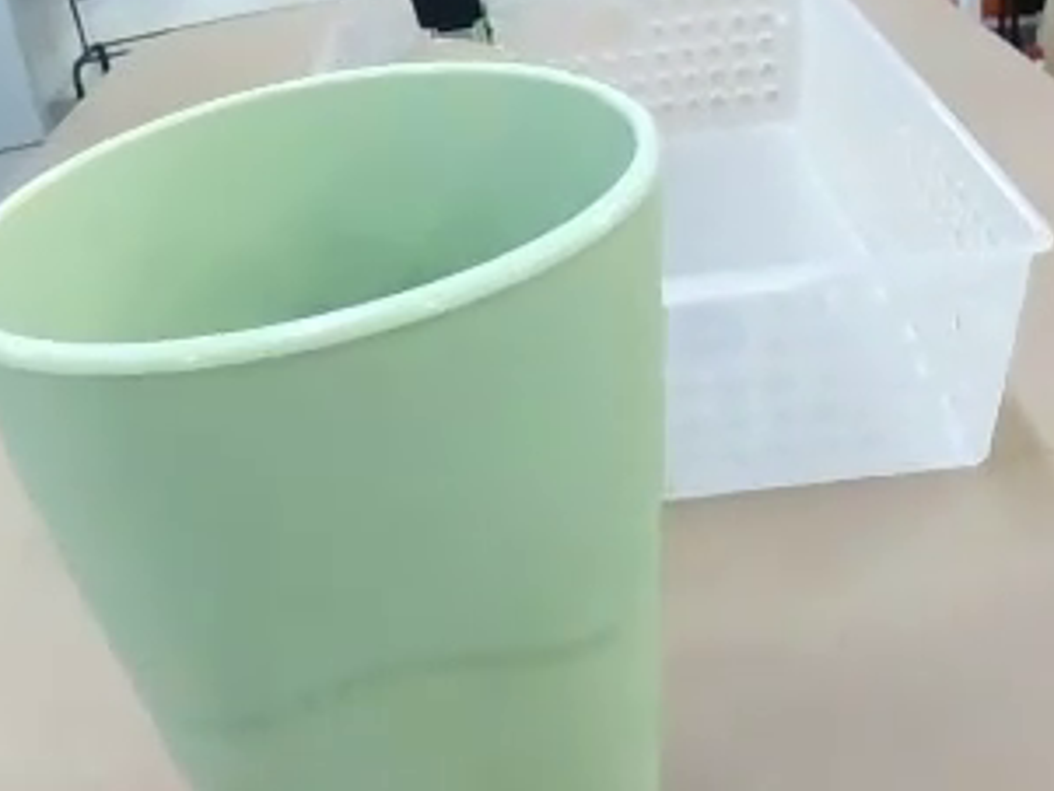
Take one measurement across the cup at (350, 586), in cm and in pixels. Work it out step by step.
True size ≈ 7.0 cm
Edge pixels: (78, 586), (656, 586)
Apparent size = 656 - 78 = 578 px
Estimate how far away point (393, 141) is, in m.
0.174
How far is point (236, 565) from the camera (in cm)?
12.6
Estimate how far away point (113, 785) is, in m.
0.292
